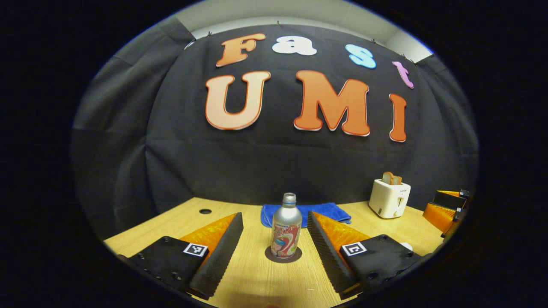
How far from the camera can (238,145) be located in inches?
21.00

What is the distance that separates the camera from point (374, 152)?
1.712ft

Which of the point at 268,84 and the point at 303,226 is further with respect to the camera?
the point at 268,84

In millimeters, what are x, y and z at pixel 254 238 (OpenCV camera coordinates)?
(-55, 273, 325)

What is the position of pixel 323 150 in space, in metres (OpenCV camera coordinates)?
(0.199, -0.025, 0.523)

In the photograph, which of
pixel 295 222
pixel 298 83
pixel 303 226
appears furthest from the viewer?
pixel 298 83

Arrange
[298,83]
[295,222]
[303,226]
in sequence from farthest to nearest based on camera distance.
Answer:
1. [298,83]
2. [303,226]
3. [295,222]

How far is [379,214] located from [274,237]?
18.36 inches

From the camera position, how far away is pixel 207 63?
515 millimetres

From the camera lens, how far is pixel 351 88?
481 millimetres

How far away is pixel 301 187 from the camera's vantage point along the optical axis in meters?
0.547

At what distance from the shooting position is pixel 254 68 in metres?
0.500

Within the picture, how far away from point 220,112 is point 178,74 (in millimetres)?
473

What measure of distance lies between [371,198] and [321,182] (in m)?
0.294

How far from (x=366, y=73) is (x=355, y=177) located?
2.088ft

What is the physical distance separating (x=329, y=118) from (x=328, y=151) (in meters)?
0.154

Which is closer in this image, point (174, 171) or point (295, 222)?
point (295, 222)

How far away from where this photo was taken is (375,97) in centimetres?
48.8

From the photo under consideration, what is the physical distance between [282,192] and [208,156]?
36.1 cm

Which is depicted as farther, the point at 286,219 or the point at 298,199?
the point at 298,199

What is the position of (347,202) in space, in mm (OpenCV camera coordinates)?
(364, 259, 562)

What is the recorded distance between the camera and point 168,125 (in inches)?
20.97

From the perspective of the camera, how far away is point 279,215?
23.3 centimetres
